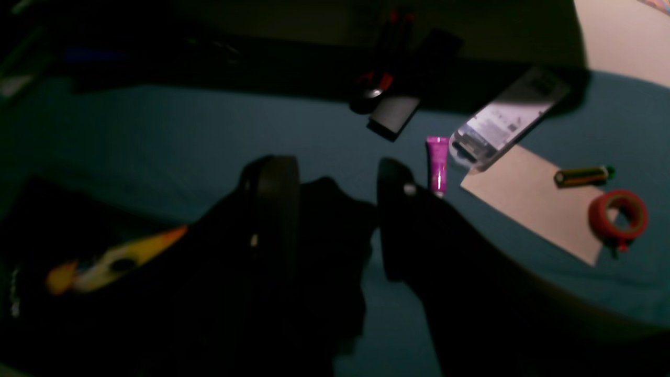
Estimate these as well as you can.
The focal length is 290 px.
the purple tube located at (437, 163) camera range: 29.5 centimeters
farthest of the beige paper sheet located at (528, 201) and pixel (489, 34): pixel (489, 34)
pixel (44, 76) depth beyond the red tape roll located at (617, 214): 9.0 centimeters
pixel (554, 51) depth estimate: 32.9 centimeters
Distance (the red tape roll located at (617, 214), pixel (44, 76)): 67.6 centimeters
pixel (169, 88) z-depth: 35.5 centimeters
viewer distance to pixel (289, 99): 34.3 centimeters
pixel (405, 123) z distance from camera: 31.7 centimeters
